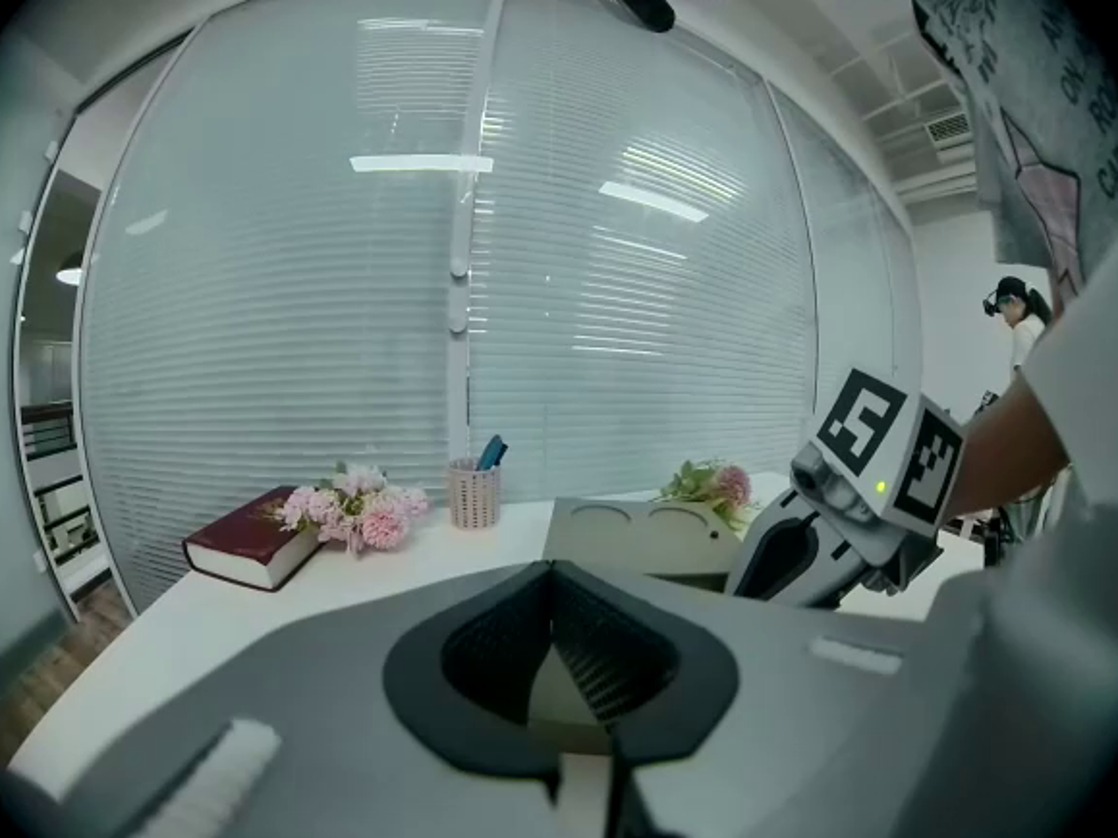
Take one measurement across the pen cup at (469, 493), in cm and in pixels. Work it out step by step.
True size ~ 7.7 cm
Edge pixels: (448, 493), (499, 493)
Apparent size = 499 - 448 = 51 px
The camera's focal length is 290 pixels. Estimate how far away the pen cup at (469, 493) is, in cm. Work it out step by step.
Distance from the camera = focal length * true size / apparent size = 290 * 7.7 / 51 = 43.8 cm
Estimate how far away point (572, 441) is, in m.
0.576
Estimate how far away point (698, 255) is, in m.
0.605
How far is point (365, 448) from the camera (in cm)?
45.8
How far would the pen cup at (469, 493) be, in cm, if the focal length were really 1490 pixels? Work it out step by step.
Distance from the camera = focal length * true size / apparent size = 1490 * 7.7 / 51 = 225.0 cm
